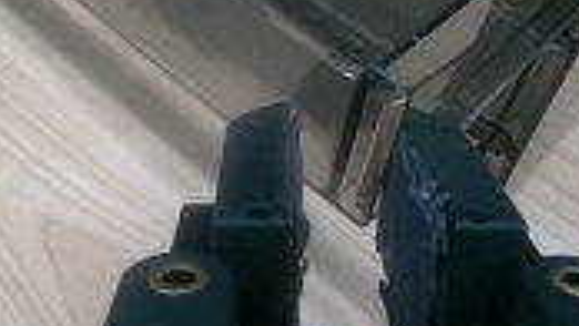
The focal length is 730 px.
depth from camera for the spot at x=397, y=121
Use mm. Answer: About 94 mm.
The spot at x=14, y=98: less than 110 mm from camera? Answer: No.
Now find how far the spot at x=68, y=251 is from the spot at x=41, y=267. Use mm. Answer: Roughly 8 mm.
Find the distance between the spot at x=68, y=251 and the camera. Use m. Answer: The depth is 0.188 m.
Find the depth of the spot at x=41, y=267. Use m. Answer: Around 0.184 m.
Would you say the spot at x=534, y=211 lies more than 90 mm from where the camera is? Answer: Yes.
